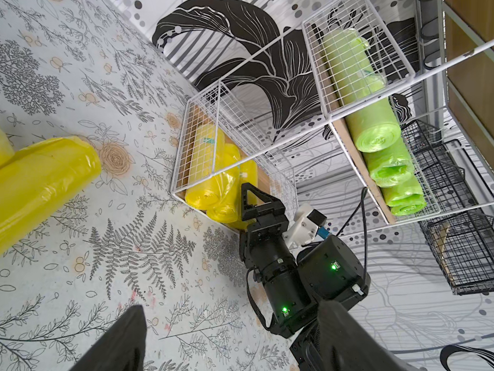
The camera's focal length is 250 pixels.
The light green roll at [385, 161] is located 28.6 centimeters from the end effector's fingertips.
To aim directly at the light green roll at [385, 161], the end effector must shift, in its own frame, down.
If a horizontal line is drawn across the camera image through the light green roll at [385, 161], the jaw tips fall below it.
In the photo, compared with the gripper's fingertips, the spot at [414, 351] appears lower.
